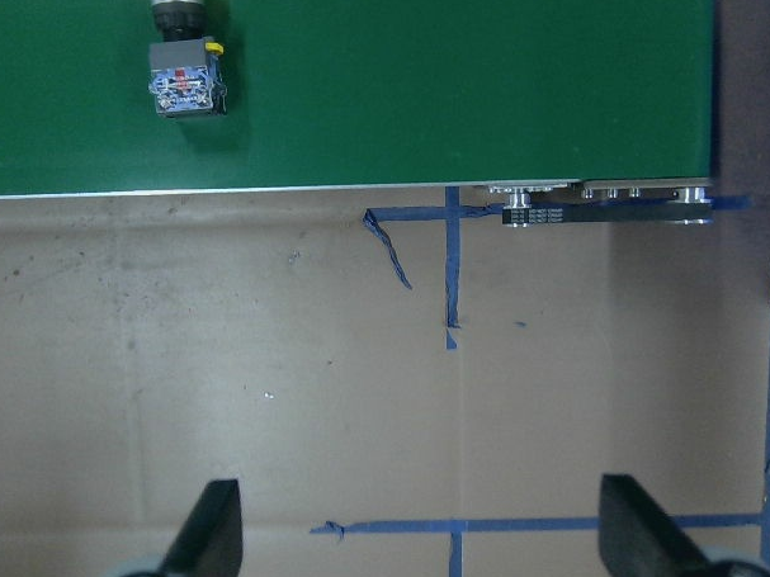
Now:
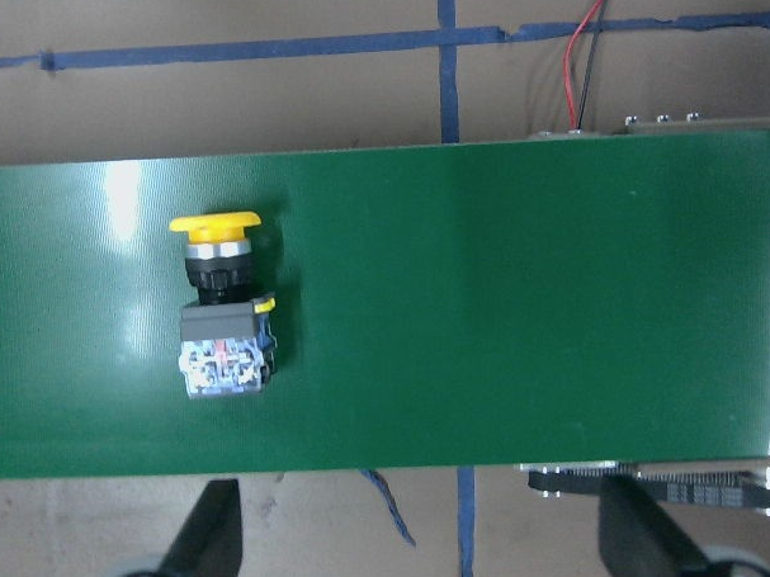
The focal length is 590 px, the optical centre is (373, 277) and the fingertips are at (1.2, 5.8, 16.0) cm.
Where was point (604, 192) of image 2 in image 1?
out of view
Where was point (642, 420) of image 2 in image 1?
[569, 143]
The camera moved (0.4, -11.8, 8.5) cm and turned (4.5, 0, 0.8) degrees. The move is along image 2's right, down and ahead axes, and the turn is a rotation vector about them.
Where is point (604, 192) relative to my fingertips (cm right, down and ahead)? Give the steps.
Same point in image 1: out of view, so can't triangulate
Depth ≈ 27.3 cm
Right of the camera = (x − centre x) × depth / focal length = (604 − 373) × 27.3 / 590 = 10.7 cm
Down from the camera = (y − centre y) × depth / focal length = (192 − 277) × 27.3 / 590 = -3.9 cm
Offset = (right, down, depth) − fingertips = (10.7, -3.9, 27.3) − (1.2, 5.8, 16.0) = (9.5, -9.7, 11.3) cm
Between the fingers? no
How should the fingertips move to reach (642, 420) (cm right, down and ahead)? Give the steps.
Same point in image 1: (569, 143)
Lens distortion: small
Without the rotation = (569, 143) rotated by (-4.5, 0, -0.8) degrees = (565, 188)
Disparity in y = 188 − 420 = -232 px
Pixels from centre = 188 − 277 = -89 px
Depth = (focal length × move down − pixels from centre × move ahead) / disparity = (590 × (-11.8) − (-89) × 8.5) / (-232) = (-6962 − (-756.5)) / (-232) = -6205.5 / (-232) = 26.7 cm
Right of the camera = (x − centre x) × depth / focal length = (642 − 373) × 26.7 / 590 = 12.2 cm
Down from the camera = (y − centre y) × depth / focal length = (420 − 277) × 26.7 / 590 = 6.5 cm
Offset = (right, down, depth) − fingertips = (12.2, 6.5, 26.7) − (1.2, 5.8, 16.0) = (11.0, 0.7, 10.7) cm
Between the fingers? no
